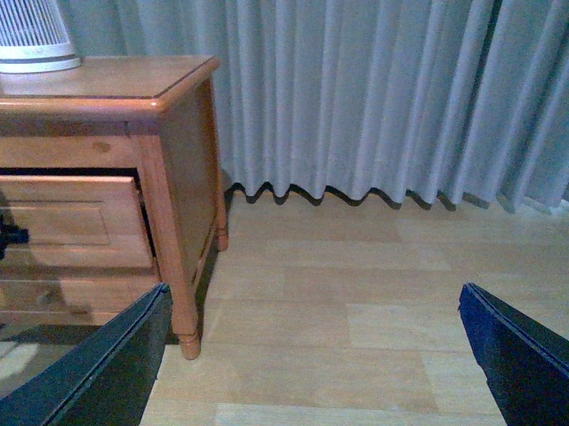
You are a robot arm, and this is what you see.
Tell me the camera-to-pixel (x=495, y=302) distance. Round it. Roughly 9 centimeters
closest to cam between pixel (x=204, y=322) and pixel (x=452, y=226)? Pixel (x=204, y=322)
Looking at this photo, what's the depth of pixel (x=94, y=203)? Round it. Roughly 50 centimeters
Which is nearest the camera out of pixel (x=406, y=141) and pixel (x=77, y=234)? Pixel (x=77, y=234)
